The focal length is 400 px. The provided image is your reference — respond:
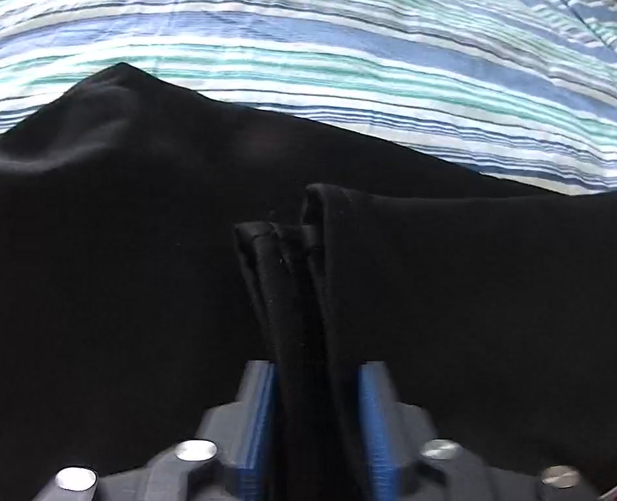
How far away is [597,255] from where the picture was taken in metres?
0.19

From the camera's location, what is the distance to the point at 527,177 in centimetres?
24.4

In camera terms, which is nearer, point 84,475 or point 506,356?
point 84,475

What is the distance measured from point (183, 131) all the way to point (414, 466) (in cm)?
15.8

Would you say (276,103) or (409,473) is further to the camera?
(276,103)

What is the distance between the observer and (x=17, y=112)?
19.5cm

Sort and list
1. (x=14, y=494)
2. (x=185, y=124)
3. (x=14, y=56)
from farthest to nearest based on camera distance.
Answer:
(x=14, y=56), (x=185, y=124), (x=14, y=494)

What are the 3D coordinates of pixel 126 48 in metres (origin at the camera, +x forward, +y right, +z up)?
(0.241, -0.129, 0.144)

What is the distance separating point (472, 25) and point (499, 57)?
7.1cm

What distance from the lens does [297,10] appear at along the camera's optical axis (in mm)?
312

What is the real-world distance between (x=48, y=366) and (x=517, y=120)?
343mm

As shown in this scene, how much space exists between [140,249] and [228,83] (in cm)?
13.8

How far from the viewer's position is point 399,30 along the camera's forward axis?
0.34 m

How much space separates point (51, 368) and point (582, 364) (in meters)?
0.22

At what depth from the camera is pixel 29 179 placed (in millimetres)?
130

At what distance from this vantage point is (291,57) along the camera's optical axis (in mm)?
263

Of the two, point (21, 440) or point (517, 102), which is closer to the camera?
point (21, 440)

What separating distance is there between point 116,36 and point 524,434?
34.9cm

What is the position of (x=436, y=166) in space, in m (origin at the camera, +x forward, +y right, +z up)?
(0.208, 0.069, 0.046)

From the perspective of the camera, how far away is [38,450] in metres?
0.10

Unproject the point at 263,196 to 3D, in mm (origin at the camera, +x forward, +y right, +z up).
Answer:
(171, -19, 23)

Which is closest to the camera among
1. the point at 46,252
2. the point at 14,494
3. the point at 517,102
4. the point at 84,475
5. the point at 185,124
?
the point at 84,475

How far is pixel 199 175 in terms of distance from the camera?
0.534 ft
